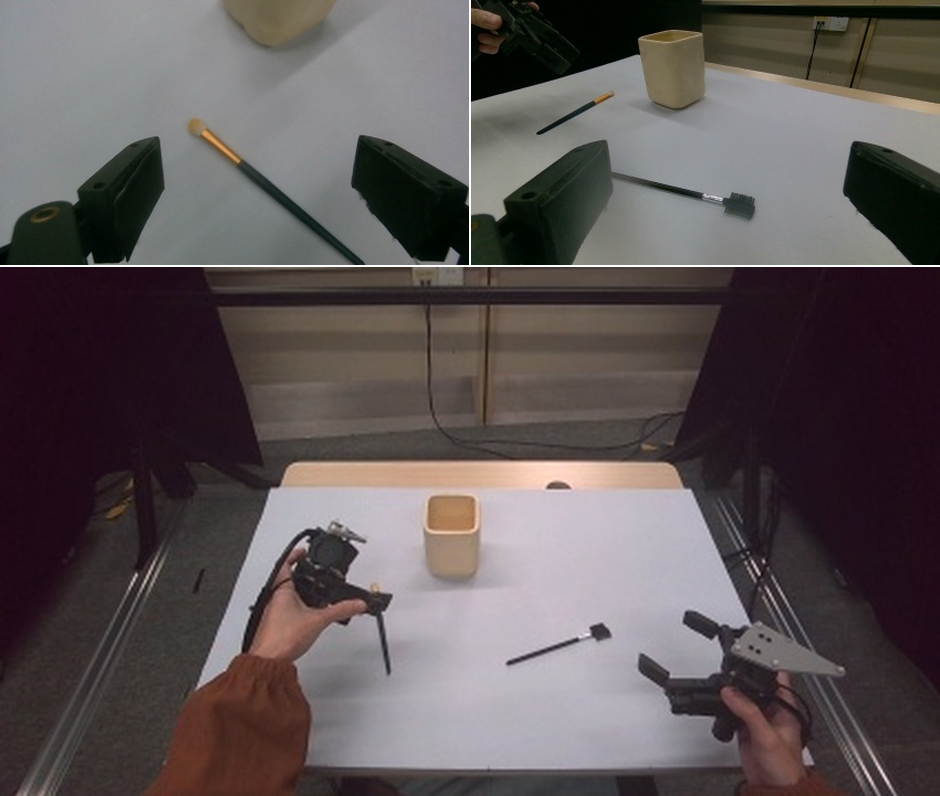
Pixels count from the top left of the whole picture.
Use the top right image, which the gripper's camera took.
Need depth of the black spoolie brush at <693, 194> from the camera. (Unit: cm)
23.7 cm
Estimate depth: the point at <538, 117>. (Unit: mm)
400 mm
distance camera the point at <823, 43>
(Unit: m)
1.318 m
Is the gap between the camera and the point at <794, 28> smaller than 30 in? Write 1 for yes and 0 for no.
0
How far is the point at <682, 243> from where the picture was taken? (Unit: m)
0.194 m
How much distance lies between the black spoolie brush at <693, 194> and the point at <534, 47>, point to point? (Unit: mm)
284 mm
